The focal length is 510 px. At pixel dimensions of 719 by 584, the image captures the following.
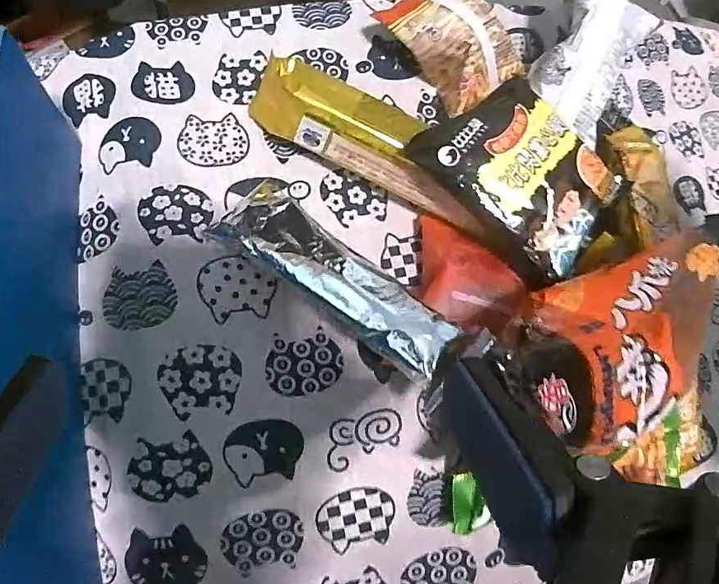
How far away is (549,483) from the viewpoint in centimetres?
7.6

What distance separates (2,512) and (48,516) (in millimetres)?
118

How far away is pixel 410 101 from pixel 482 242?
0.368ft

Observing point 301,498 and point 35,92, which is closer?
point 35,92

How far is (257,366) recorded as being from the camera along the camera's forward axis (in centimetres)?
24.9

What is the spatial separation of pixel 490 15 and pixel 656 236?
17.0cm

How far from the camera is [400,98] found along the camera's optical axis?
30.8cm

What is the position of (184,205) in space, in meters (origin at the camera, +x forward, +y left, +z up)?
(0.254, 0.093, 0.045)

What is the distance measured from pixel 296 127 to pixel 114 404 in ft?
0.564

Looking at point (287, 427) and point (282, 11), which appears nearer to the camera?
point (287, 427)

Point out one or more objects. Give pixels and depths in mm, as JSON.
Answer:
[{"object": "gold pack", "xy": [338, 114], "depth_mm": 249}, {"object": "cat-print tablecloth", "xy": [223, 440], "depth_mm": 233}, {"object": "orange bag", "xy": [627, 349], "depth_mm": 185}, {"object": "empty blue cardboard box", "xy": [25, 193], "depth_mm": 175}, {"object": "silver foil bar", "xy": [338, 292], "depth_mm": 229}]

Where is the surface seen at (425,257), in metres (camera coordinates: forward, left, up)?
(0.276, -0.036, 0.018)

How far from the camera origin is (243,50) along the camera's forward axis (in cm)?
28.1

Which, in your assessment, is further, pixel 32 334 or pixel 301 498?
pixel 301 498

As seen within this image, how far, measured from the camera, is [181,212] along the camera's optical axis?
252mm

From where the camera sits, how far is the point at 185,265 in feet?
0.810

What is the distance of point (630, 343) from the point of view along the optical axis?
0.613 feet

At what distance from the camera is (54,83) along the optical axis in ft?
0.821
